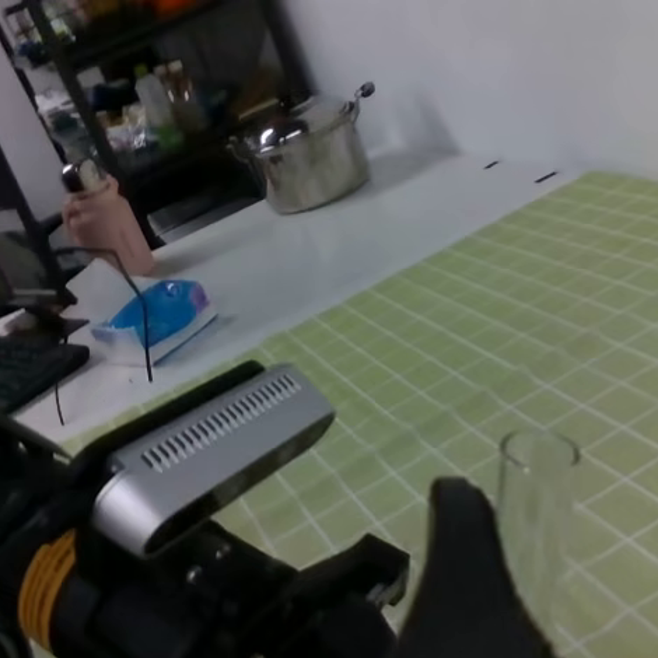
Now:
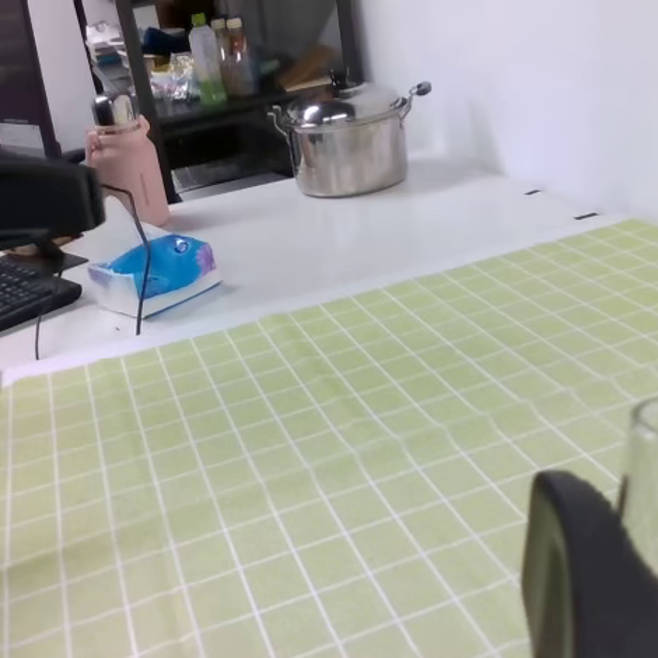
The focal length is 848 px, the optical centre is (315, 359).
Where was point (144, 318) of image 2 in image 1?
[153, 365]
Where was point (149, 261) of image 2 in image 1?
[145, 311]
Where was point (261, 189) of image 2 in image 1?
[235, 218]
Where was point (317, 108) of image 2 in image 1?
[271, 131]
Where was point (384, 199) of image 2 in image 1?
[353, 202]
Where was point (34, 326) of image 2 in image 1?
[53, 394]
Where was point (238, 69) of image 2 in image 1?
[189, 107]
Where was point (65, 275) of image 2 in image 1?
[70, 340]
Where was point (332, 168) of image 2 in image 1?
[298, 184]
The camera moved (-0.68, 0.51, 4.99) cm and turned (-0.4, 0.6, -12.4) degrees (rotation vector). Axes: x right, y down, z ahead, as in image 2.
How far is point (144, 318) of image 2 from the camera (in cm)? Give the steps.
In image 1: (153, 365)
Lens distortion: small
Without the rotation = (153, 365) rotated by (0.4, -0.6, 12.4) degrees = (147, 323)
Shift in y = 323 - 318 = 5 px, too small to triangulate
Depth ≈ 106.0 cm
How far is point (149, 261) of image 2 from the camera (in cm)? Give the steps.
In image 1: (145, 311)
Lens distortion: small
Without the rotation = (145, 311) rotated by (0.4, -0.6, 12.4) degrees = (151, 269)
Shift in y = 269 - 261 = 8 px, too small to triangulate
Depth ≈ 109.3 cm
